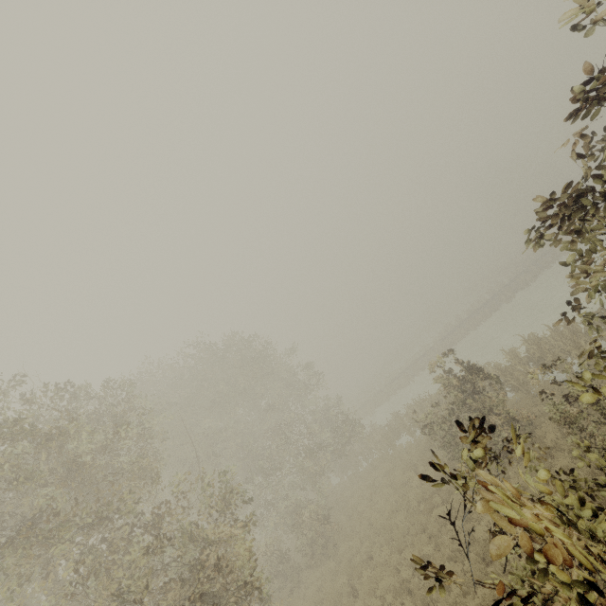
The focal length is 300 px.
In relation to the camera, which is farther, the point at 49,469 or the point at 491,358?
the point at 491,358

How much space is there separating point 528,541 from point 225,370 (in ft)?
79.2

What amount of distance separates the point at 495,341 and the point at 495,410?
2017cm

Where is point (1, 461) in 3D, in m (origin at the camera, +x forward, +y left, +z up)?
(7.00, 6.96, -3.66)

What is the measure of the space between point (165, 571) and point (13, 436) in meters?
4.59

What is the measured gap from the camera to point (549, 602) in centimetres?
310

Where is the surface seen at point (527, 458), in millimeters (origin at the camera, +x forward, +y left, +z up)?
(1524, -1131, -784)

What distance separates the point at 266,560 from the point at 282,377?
37.7 ft

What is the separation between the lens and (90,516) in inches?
258

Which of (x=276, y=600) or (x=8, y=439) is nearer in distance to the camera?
(x=8, y=439)

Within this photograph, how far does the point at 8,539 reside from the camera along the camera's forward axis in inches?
235

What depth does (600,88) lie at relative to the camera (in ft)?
10.4

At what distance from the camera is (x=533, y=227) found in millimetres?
4184

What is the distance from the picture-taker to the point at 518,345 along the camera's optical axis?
23172 mm

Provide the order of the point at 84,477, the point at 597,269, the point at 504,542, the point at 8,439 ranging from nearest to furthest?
the point at 504,542 → the point at 597,269 → the point at 8,439 → the point at 84,477

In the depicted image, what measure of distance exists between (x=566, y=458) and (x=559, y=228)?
29.1 ft

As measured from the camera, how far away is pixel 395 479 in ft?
55.4

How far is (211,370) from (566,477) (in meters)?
20.0

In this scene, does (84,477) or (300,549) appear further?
(300,549)

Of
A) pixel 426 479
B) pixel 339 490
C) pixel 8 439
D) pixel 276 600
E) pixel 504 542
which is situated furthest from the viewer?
pixel 339 490

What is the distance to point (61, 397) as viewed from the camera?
8742 mm

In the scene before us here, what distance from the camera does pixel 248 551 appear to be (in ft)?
24.2

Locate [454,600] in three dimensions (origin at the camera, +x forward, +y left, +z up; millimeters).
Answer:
(8141, -4058, -8001)
